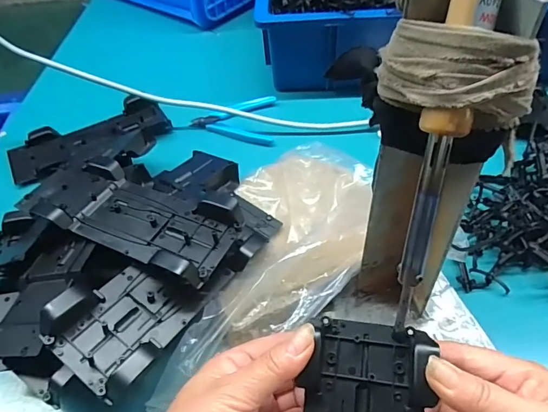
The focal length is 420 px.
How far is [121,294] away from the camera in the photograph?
0.316 metres

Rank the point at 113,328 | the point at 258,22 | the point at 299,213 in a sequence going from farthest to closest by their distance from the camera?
the point at 258,22
the point at 299,213
the point at 113,328

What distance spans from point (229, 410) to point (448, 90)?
0.192 m

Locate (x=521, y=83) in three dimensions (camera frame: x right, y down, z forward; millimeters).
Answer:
(108, -54, 182)

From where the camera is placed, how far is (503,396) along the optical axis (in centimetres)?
21.3

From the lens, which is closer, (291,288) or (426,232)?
(426,232)

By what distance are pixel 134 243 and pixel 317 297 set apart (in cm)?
15.2

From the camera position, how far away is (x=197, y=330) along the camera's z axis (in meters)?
0.306

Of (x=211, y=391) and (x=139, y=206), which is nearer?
(x=211, y=391)

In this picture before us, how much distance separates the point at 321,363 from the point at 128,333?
0.461ft

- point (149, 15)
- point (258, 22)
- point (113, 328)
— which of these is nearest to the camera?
point (113, 328)

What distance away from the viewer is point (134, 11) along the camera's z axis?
0.715 m

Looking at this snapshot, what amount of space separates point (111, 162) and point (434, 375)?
31.1 centimetres

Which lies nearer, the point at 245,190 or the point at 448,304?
the point at 448,304

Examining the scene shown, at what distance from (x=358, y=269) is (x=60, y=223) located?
24.5 cm

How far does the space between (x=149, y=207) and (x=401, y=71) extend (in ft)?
0.793

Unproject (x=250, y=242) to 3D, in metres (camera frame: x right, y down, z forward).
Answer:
(-0.019, 0.031, 0.348)

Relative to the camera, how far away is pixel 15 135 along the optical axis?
0.541 m

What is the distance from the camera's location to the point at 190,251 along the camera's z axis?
1.074 feet

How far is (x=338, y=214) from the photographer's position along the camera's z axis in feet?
1.216

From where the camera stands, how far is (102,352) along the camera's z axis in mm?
285

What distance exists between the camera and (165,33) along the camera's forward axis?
0.711 metres

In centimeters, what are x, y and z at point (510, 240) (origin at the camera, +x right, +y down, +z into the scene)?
(20.7, 3.0, 36.6)
